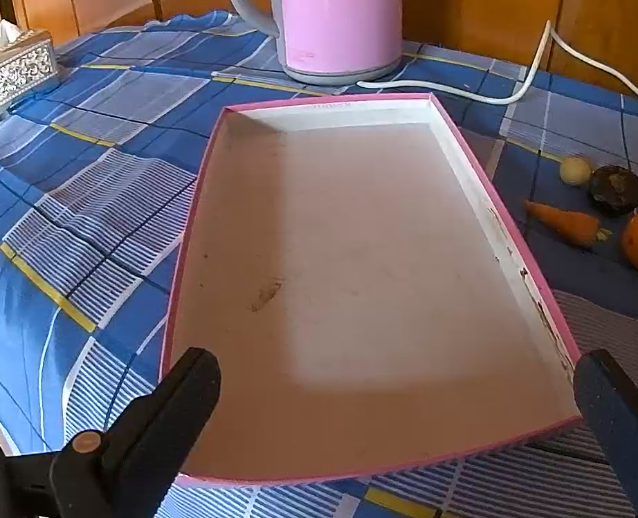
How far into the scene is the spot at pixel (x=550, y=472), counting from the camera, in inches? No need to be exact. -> Close to 6in.
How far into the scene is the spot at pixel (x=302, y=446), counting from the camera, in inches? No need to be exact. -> Close to 7in.
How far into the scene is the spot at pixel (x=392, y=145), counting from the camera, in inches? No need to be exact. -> Close to 13in.
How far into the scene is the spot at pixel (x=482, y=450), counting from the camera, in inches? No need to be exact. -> Close to 6in.
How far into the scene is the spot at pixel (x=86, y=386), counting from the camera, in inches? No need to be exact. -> Close to 8in.
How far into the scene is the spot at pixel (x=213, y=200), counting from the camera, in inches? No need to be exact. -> Close to 11in.
